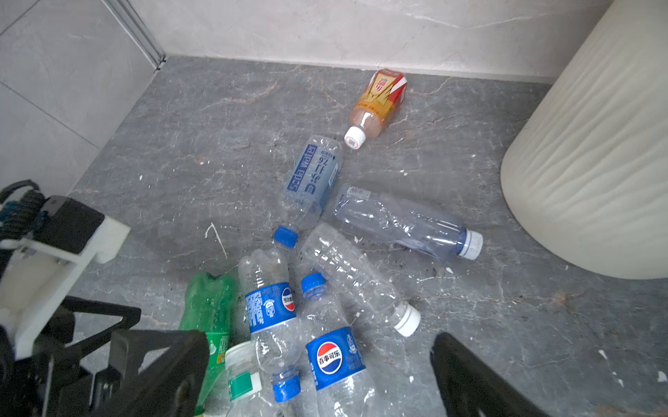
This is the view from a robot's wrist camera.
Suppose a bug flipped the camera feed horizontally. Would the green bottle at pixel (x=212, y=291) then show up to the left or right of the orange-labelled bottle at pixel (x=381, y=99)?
right
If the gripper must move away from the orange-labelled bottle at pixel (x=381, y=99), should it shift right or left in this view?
left
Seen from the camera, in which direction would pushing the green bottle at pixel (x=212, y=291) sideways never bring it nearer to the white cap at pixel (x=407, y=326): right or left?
left
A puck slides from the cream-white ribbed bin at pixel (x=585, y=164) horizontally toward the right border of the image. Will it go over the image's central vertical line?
no
